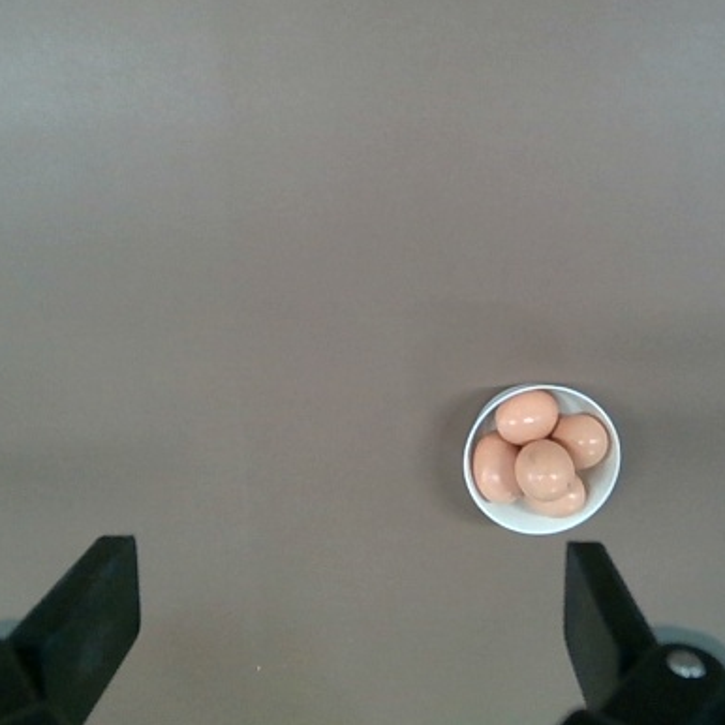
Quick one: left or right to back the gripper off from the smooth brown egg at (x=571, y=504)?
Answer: left
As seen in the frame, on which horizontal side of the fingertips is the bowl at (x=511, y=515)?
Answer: right
